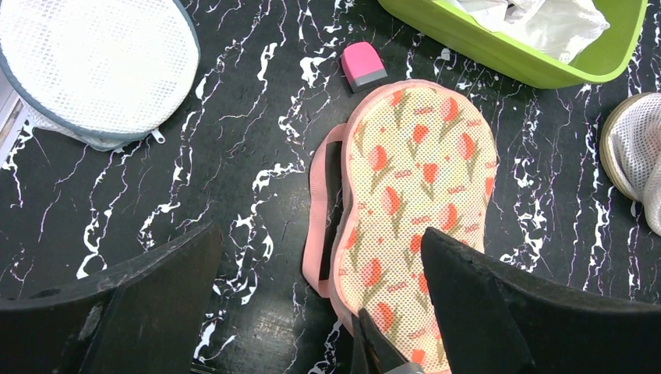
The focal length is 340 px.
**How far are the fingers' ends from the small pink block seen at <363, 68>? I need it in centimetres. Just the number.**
30.2

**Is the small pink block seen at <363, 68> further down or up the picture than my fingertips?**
up

